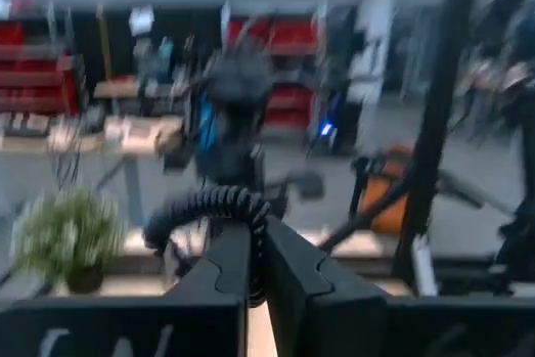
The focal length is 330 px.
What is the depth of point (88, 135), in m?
2.09
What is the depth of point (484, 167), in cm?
355.8
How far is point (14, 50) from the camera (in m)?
3.92
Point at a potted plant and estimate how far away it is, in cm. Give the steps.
Location: (70, 227)
Endpoints: (20, 215), (115, 256)
Apparent size = sqrt((115 - 20)**2 + (256 - 215)**2) = 103 px
Physical size ~ 18.0 cm
Distance from the camera = focal length * physical size / apparent size = 330 * 18.0 / 103 = 57.7 cm
